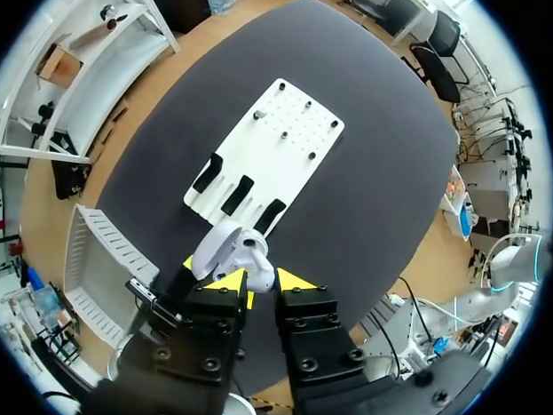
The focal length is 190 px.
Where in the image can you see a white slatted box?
[100, 263]

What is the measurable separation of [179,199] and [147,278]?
0.531ft

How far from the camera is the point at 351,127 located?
0.331 m

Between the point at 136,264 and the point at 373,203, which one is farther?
the point at 373,203

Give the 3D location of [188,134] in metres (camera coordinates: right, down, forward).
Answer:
(-0.162, -0.136, 0.303)

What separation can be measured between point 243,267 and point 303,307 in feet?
0.177

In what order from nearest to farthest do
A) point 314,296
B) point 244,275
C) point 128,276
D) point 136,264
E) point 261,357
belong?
point 314,296
point 244,275
point 136,264
point 128,276
point 261,357

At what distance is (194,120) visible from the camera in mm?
302

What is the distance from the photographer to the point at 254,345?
0.344 meters

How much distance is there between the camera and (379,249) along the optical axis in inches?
14.02

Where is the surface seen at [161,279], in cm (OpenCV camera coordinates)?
(-23.7, 15.2, 31.6)

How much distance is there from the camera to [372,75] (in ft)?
1.076

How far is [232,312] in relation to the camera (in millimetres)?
71

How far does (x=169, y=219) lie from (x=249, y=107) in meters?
0.258

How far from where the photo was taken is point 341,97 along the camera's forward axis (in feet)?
1.065

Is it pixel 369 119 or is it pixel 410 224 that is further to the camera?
pixel 410 224

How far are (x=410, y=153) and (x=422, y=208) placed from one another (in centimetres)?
13.9

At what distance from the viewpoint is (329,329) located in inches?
2.54
